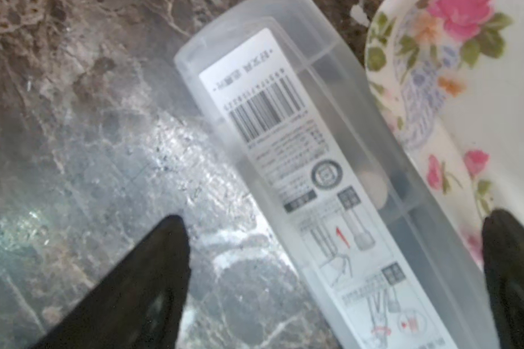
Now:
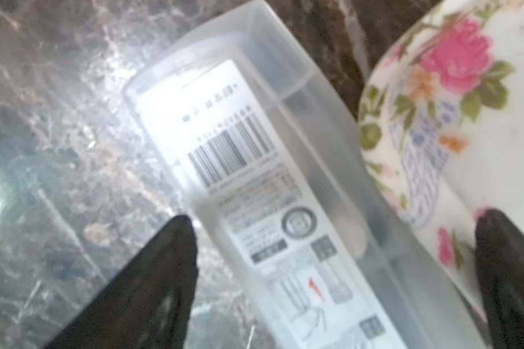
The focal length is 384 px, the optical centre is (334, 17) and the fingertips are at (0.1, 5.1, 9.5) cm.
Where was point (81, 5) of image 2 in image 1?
[35, 134]
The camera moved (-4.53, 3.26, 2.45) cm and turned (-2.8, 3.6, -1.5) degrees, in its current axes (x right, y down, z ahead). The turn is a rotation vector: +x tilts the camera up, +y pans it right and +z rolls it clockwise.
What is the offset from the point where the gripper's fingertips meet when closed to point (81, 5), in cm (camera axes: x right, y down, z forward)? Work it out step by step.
Match in image 1: (35, 134)
Lens distortion: small, but non-square pixels can throw off triangulation
Estimated depth ~ 10.7 cm
Right of the camera = (x - centre x) * depth / focal length = (81 - 334) * 10.7 / 384 = -7.0 cm
Down from the camera = (y - centre y) * depth / focal length = (5 - 17) * 10.7 / 384 = -0.3 cm
Offset = (right, down, depth) - fingertips = (-7.0, -0.3, 10.7) - (0.1, 5.1, 9.5) = (-7.1, -5.4, 1.2) cm
Between the fingers? no
